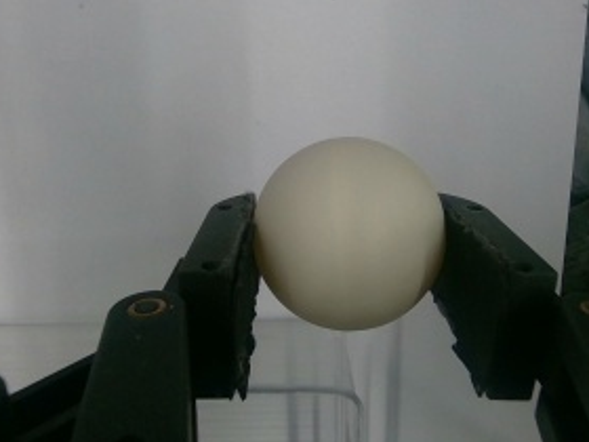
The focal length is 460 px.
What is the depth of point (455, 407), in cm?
28.3
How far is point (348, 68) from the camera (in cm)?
24.0
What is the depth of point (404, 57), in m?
0.239
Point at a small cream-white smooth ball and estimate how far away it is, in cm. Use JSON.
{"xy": [350, 217], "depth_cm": 7.6}
